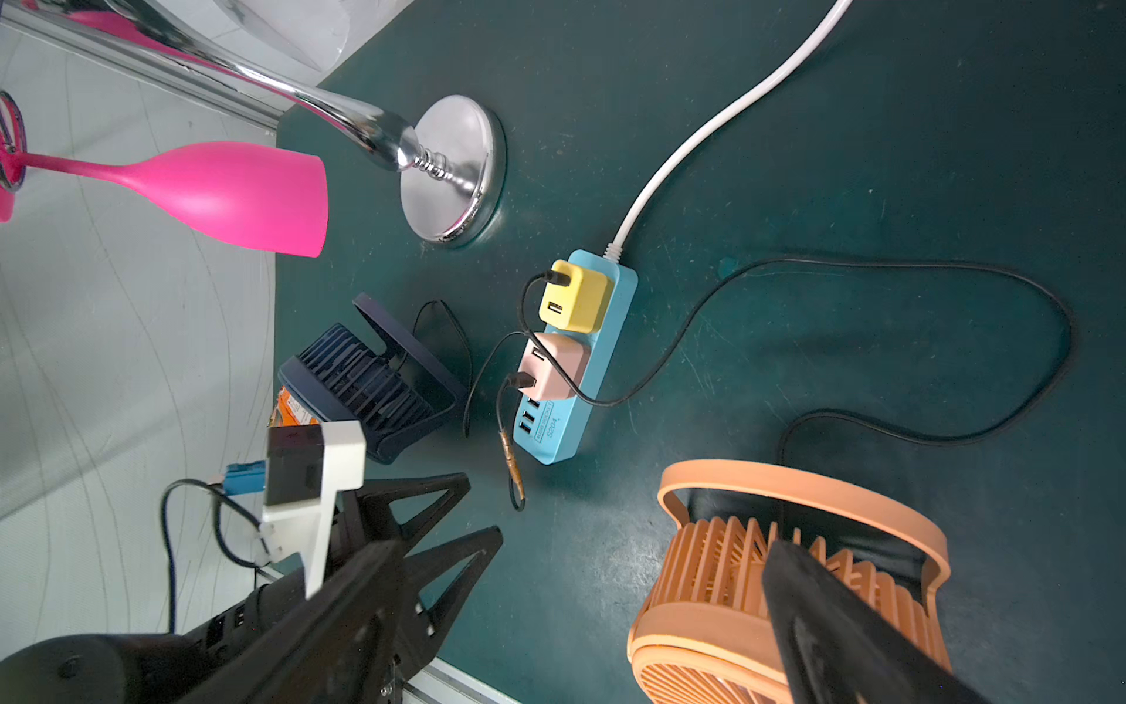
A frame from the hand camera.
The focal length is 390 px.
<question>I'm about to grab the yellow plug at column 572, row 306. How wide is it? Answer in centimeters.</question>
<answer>4.9</answer>
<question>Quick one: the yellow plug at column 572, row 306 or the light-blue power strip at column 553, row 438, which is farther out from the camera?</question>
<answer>light-blue power strip</answer>
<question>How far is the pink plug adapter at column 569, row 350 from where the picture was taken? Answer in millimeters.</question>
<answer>293</answer>
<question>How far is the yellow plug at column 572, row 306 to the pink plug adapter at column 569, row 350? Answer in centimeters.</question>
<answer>3.6</answer>
